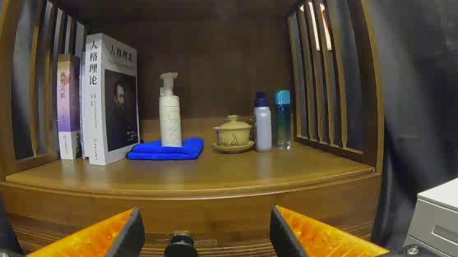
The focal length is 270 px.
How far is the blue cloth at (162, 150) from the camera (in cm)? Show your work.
Actual size ≈ 15.0 cm
Endpoints: (127, 154), (202, 147)
Size in pixels = √((202 - 127)² + (154 - 147)²) = 75 px
Depth = focal length · actual size / size in pixels = 270 · 15.0 / 75 = 54.0 cm
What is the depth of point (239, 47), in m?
0.688
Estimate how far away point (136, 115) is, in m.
0.601
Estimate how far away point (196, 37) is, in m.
0.685
